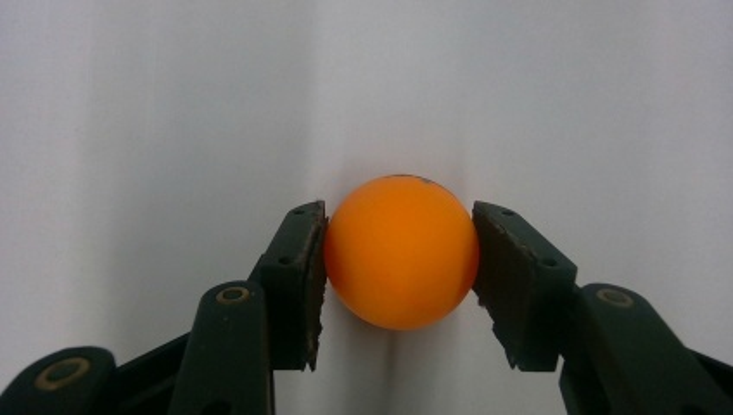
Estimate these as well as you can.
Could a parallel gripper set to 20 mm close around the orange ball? No.
